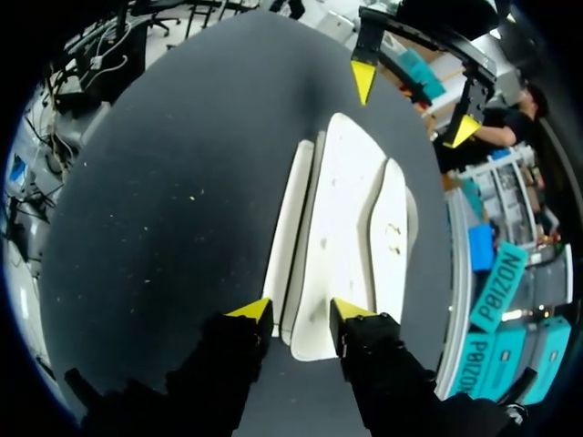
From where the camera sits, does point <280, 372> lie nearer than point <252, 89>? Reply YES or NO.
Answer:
YES
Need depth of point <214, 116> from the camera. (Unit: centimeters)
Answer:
15.8 cm
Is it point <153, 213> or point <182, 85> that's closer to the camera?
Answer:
point <153, 213>
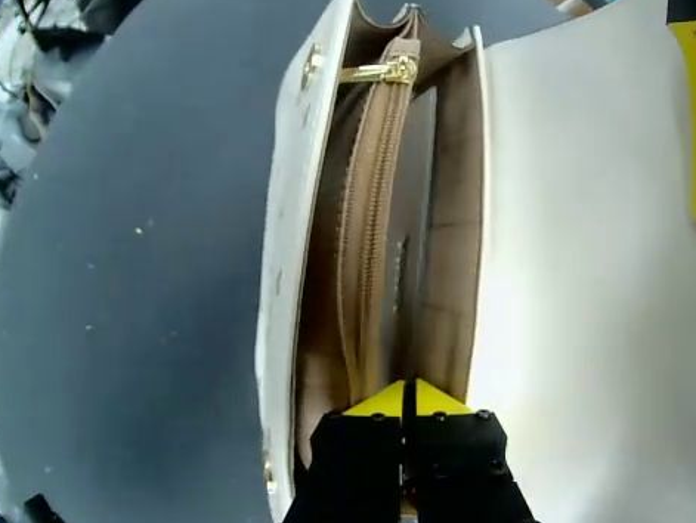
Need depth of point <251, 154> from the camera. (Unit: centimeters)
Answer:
19.4 cm
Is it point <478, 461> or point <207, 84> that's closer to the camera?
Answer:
point <478, 461>
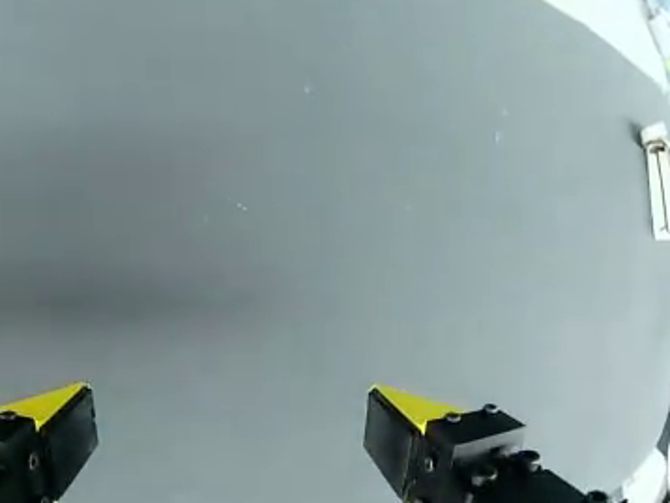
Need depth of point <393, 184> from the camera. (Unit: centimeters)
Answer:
27.7 cm
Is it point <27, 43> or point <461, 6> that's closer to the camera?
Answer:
point <27, 43>
